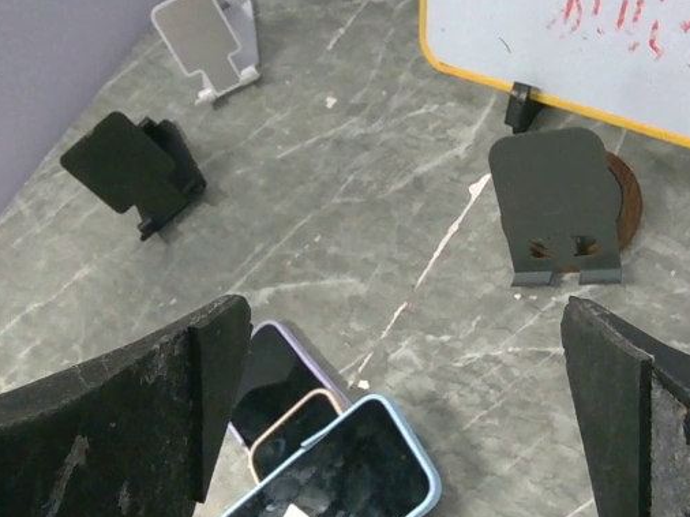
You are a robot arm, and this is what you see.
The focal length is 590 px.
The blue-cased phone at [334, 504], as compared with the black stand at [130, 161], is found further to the right in the image.
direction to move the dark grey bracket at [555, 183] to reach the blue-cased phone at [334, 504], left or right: left
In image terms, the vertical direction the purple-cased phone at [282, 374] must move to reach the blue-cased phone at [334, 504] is down.
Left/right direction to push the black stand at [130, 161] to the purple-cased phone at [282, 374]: right.
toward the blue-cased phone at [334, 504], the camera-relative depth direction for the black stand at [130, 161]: closer
